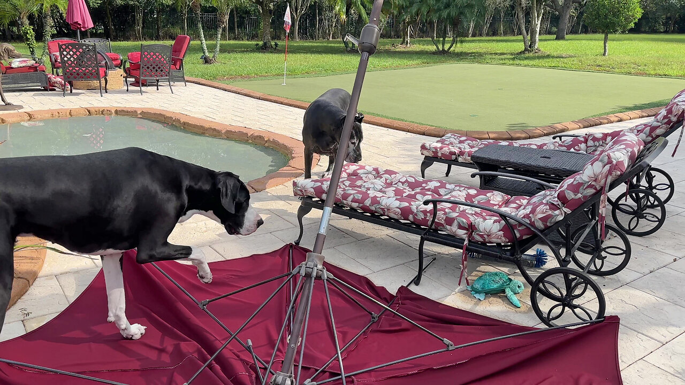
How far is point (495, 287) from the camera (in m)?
3.766
